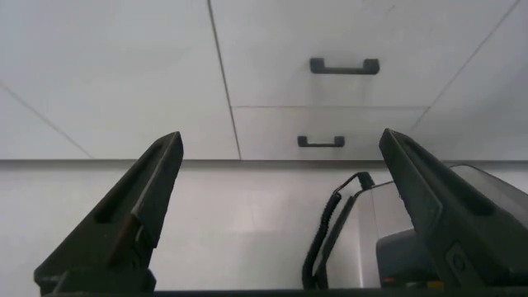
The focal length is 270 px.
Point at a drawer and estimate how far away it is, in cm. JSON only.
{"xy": [418, 34], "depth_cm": 38.4}
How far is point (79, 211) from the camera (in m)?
0.805
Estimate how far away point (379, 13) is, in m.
0.357
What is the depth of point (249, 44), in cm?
40.1
